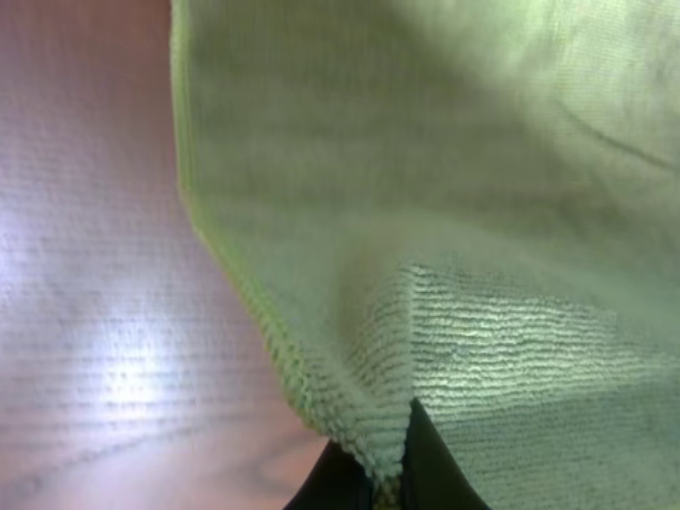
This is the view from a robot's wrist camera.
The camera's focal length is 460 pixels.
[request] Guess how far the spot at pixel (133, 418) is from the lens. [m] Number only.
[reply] 0.209
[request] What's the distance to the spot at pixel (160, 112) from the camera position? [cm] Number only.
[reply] 16.2
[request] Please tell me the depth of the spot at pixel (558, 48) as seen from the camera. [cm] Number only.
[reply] 20.2
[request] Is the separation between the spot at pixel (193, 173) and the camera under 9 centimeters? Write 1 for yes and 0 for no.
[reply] 0
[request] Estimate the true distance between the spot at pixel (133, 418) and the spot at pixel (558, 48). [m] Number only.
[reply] 0.253
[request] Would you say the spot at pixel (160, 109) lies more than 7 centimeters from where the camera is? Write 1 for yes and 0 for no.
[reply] 1
